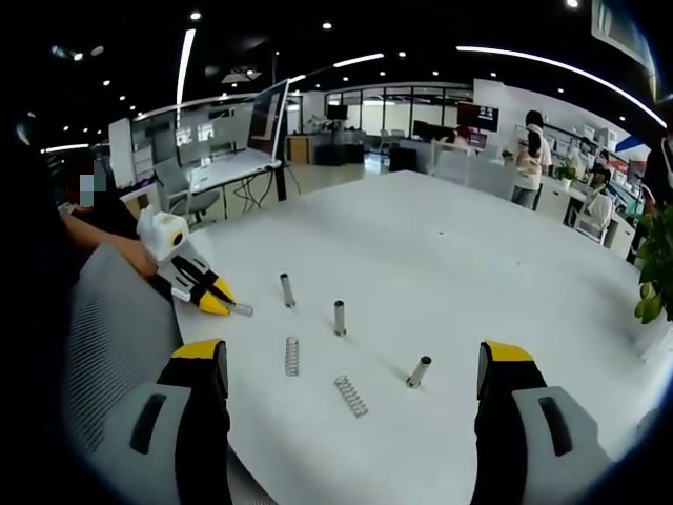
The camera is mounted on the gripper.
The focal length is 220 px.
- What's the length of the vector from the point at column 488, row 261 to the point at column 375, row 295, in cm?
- 28.8 cm.
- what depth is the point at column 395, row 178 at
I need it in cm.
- 103.8 cm.
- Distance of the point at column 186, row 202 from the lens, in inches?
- 70.5 in.
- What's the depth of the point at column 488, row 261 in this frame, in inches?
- 16.9 in.
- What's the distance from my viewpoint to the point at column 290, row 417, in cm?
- 18.2 cm.
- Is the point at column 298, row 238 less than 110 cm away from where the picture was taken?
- Yes.
